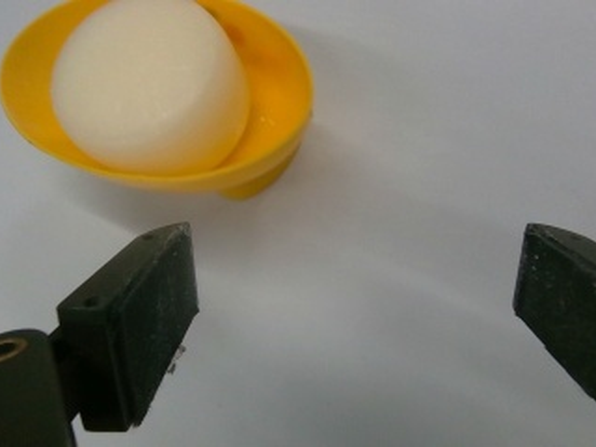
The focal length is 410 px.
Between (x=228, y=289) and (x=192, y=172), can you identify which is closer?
(x=192, y=172)

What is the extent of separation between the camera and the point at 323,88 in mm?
189

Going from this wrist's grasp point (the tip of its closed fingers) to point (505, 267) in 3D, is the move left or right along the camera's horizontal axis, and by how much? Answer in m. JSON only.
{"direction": "right", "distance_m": 0.062}

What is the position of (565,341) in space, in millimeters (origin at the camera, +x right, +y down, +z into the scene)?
(53, 24, 77)

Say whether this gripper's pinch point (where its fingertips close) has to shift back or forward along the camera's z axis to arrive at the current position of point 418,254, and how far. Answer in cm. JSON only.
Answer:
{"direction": "forward", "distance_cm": 4.5}

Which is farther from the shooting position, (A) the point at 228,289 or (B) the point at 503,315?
(A) the point at 228,289

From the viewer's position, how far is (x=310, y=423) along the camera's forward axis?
0.495 feet

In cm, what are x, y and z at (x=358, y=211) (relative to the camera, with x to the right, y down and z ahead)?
(2.6, -0.5, 16.8)

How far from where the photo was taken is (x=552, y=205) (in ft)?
0.48

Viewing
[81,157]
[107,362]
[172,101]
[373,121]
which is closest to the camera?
[107,362]

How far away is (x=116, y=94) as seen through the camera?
0.14 meters

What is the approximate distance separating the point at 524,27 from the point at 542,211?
8.5 cm

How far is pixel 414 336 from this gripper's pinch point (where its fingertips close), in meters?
0.06

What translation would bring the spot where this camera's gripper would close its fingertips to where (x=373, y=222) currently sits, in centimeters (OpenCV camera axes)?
(1.5, -0.7, 5.3)

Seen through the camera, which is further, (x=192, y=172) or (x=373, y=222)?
(x=373, y=222)

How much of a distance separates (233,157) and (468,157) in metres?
0.09

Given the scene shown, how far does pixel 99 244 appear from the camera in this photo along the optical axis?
19.9 cm

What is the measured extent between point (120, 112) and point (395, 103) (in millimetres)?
110

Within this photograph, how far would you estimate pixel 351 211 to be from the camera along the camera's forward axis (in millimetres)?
169

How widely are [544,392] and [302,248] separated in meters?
0.10

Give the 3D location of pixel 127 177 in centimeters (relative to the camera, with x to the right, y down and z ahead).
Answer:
(-5.6, -1.5, 13.8)

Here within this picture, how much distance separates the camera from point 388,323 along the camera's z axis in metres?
0.15

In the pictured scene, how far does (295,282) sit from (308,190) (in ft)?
0.13

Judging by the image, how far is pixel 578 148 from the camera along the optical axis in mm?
151

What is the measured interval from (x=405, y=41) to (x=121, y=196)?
154 millimetres

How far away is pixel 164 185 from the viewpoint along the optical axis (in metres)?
0.14

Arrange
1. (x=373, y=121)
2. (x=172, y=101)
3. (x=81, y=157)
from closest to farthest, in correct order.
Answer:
(x=172, y=101), (x=81, y=157), (x=373, y=121)
